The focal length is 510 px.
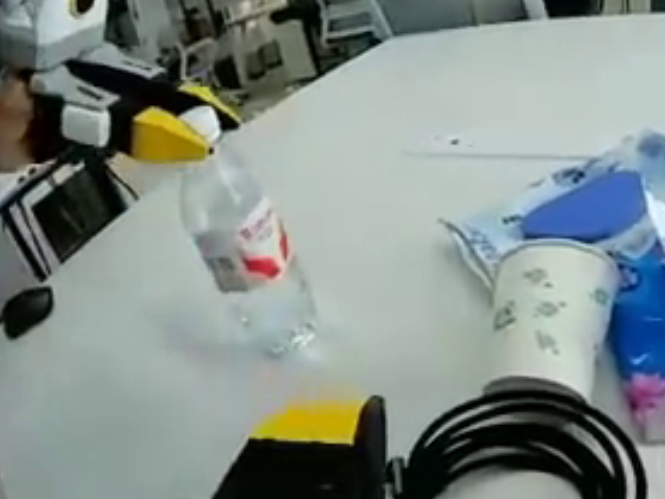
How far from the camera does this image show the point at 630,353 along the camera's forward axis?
239 millimetres

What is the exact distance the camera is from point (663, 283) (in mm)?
253

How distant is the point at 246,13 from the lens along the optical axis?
4.713 m

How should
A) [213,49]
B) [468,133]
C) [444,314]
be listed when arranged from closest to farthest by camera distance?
1. [444,314]
2. [468,133]
3. [213,49]

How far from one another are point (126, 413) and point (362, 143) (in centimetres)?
45.0

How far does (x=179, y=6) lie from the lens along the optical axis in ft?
16.707

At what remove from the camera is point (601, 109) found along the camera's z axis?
1.674ft

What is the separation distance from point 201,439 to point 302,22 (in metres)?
3.800

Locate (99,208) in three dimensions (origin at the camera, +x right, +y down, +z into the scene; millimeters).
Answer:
(-500, -63, 1000)

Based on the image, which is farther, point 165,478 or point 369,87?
point 369,87

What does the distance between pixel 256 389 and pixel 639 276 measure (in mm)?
276

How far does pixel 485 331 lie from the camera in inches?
12.85

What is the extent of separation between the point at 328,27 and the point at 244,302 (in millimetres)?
3102

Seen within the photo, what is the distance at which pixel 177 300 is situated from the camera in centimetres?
51.6

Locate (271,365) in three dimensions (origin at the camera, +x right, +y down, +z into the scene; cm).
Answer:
(-5.1, 8.7, 38.4)

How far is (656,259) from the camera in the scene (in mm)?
271

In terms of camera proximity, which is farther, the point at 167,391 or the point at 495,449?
the point at 167,391

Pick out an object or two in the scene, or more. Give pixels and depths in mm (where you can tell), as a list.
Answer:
- black coiled cable (516, 497)
- blue-white wipes pack (581, 208): 363 mm
- white paper cup (552, 309): 233 mm
- bottle (254, 259): 323 mm
